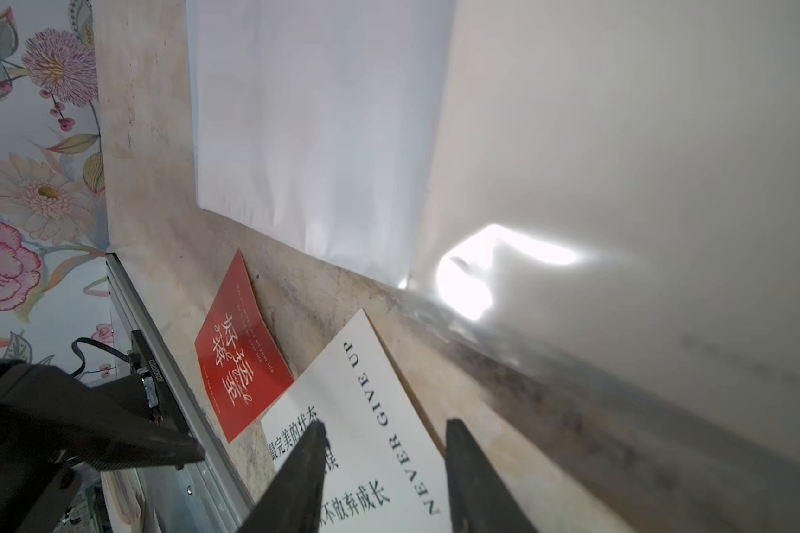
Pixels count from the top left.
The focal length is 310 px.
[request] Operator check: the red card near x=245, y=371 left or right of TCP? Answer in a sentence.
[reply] The red card near x=245, y=371 lies to the gripper's left.
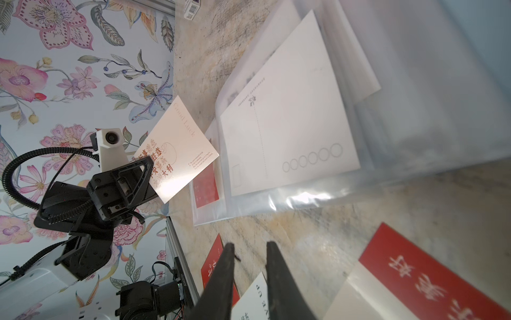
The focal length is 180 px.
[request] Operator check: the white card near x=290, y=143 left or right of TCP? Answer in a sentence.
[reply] The white card near x=290, y=143 lies to the gripper's right.
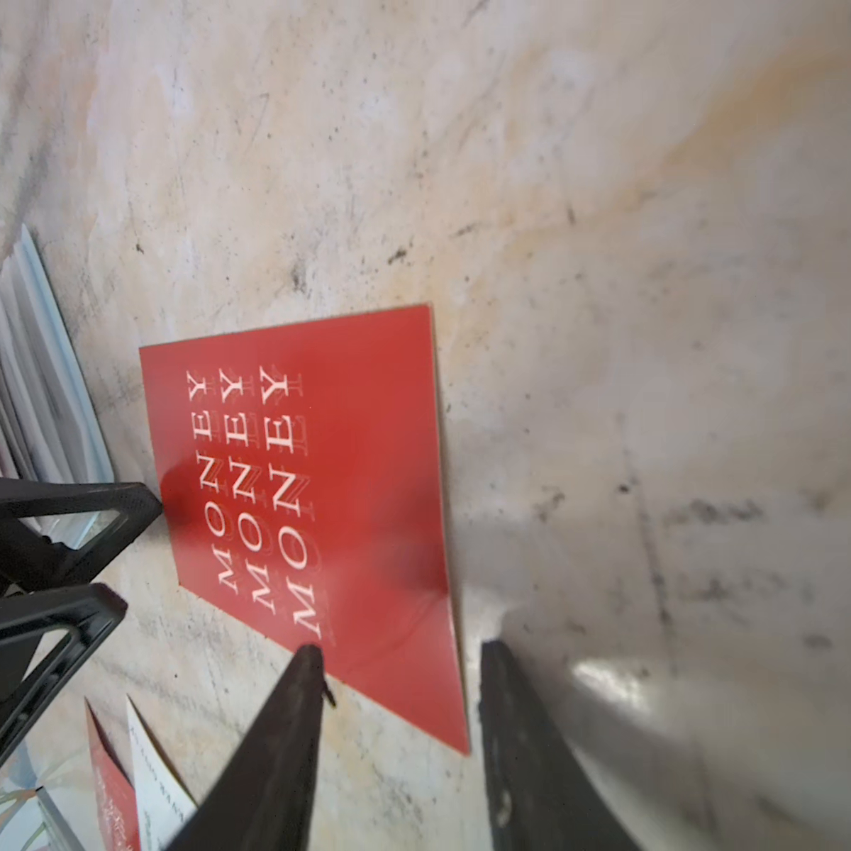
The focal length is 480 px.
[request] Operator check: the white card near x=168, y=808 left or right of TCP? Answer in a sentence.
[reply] The white card near x=168, y=808 lies to the gripper's left.
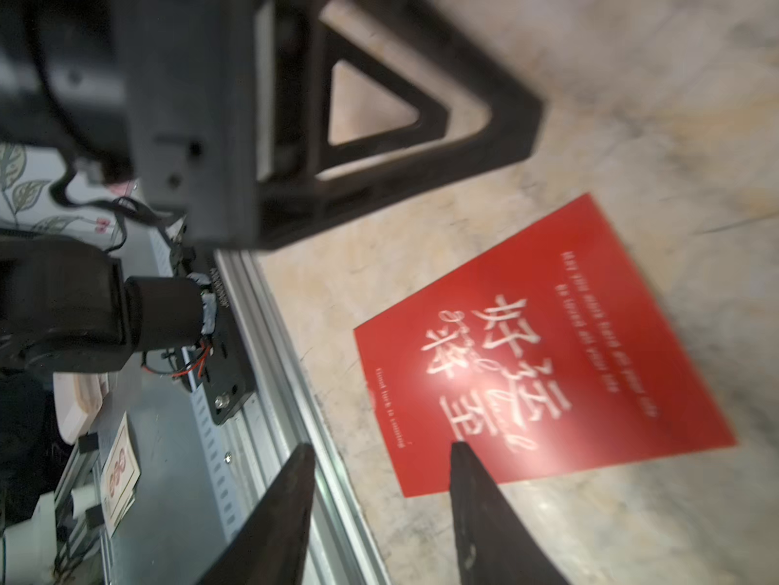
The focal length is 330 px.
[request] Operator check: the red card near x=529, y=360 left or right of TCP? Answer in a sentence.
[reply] The red card near x=529, y=360 lies to the gripper's right.
